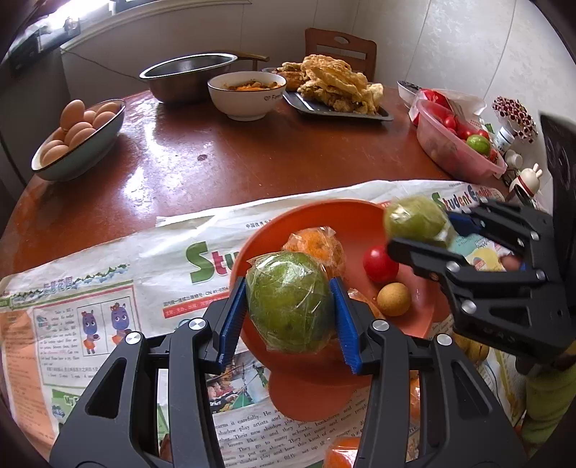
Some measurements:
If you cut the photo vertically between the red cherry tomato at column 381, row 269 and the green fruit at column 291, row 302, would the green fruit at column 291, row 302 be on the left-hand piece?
yes

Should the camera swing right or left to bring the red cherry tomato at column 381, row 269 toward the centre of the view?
right

